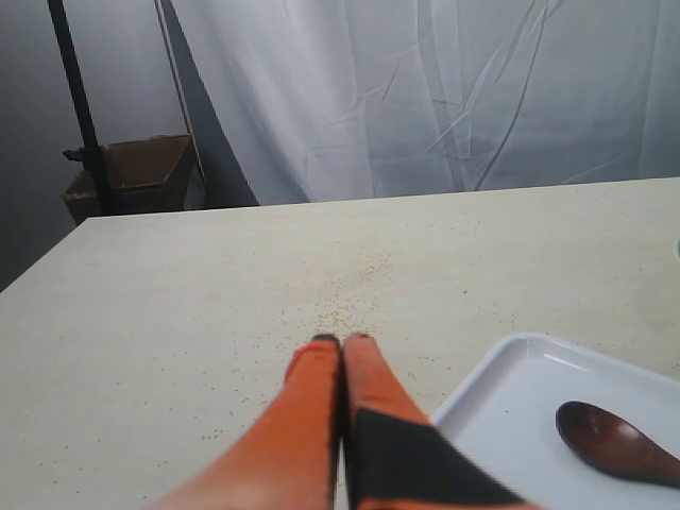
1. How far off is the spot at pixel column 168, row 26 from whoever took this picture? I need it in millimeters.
925 mm, roughly.
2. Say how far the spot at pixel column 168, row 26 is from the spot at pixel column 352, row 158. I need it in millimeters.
That's roughly 406 mm.
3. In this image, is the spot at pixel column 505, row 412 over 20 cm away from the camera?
yes
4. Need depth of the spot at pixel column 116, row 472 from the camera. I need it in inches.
Its depth is about 14.4 in.
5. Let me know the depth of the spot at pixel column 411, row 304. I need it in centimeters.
49.5 cm, roughly.
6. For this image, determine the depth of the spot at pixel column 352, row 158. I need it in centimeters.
The depth is 86.4 cm.
